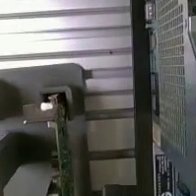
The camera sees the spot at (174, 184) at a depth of 36.3 centimetres.
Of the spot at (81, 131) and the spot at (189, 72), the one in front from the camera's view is the spot at (189, 72).
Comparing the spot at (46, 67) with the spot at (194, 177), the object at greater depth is the spot at (46, 67).
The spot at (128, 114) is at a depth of 37.8 centimetres.
